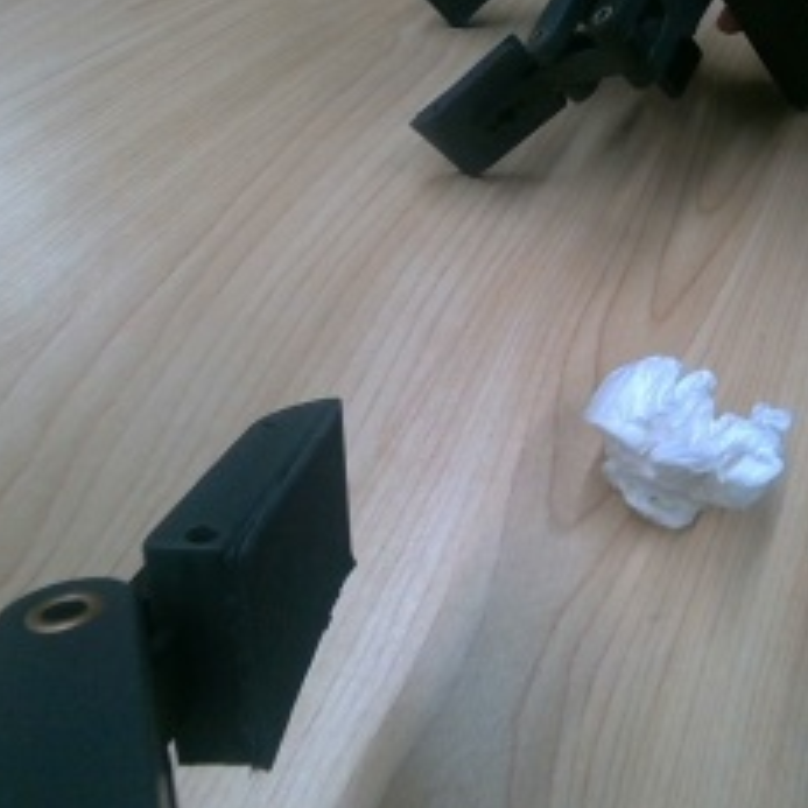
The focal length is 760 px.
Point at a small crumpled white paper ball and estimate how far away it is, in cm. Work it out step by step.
Position in the image: (687, 442)
Opposite edges: (589, 400), (767, 489)
Size in the image = sqrt((767 - 589)^2 + (489 - 400)^2) = 199 px
Physical size: about 3.8 cm
Distance = focal length * physical size / size in the image = 760 * 3.8 / 199 = 14.5 cm
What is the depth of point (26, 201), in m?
0.211
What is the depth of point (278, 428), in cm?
9.1
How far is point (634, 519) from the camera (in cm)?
16.2
